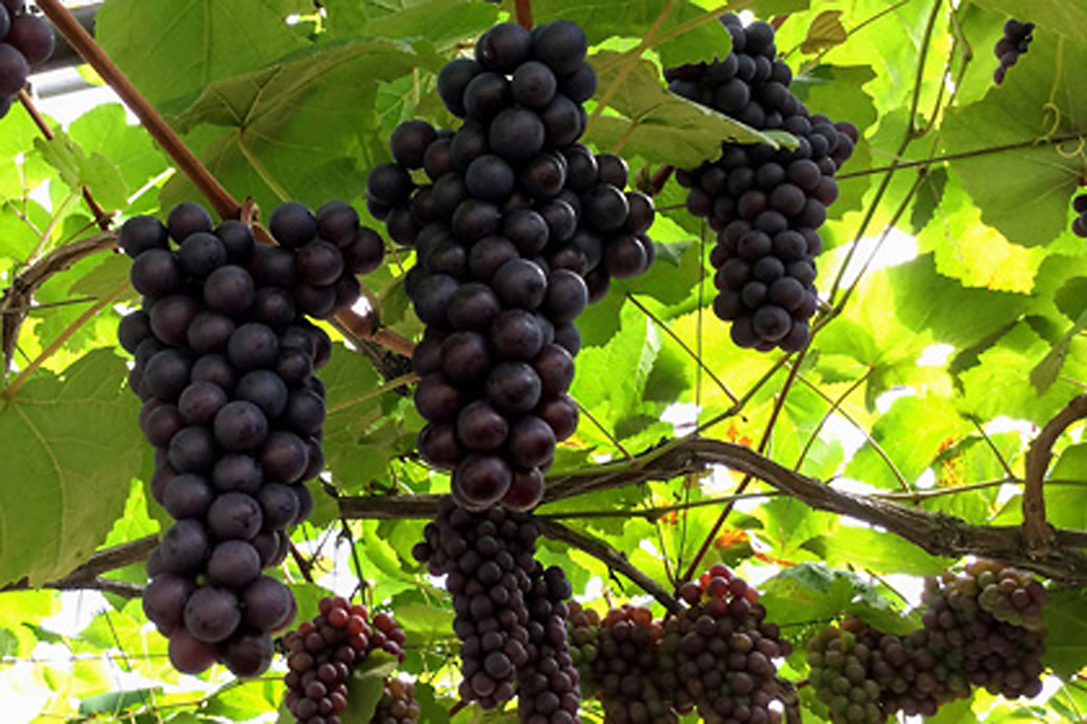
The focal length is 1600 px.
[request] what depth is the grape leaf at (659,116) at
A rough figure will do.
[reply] roughly 774 millimeters
